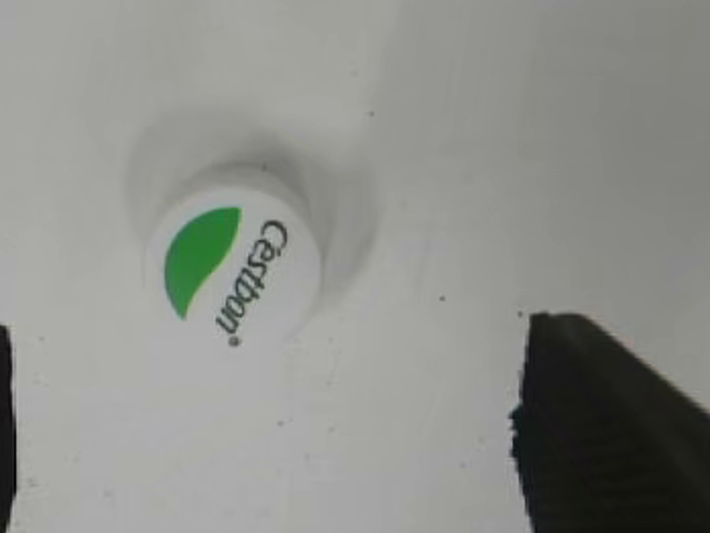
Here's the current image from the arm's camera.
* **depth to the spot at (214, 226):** 6.2 inches
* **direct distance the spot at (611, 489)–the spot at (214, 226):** 3.1 inches
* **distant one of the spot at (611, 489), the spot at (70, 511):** the spot at (70, 511)
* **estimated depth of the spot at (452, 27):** 6.4 inches
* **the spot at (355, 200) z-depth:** 6.7 inches
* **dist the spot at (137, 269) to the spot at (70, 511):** 1.9 inches
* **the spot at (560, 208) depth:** 6.8 inches
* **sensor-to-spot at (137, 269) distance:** 6.8 inches
